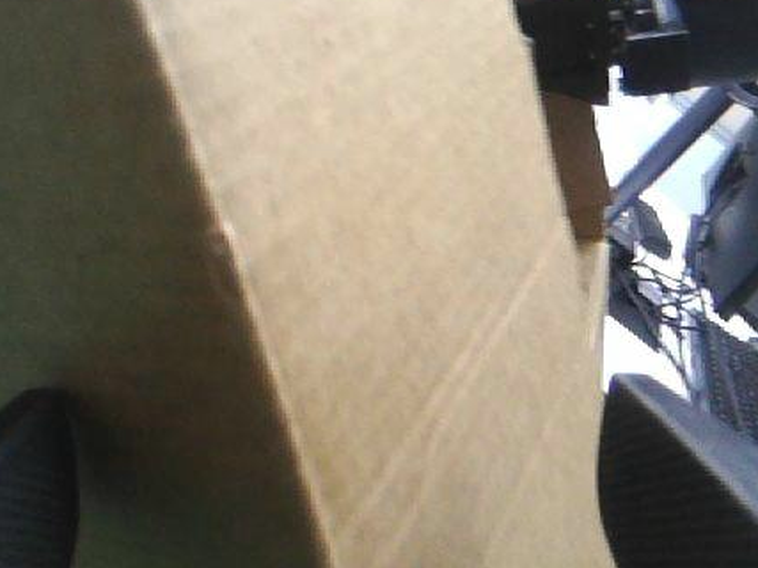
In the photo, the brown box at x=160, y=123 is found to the left of the gripper.
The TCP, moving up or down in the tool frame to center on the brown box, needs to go forty-seven millimetres up.
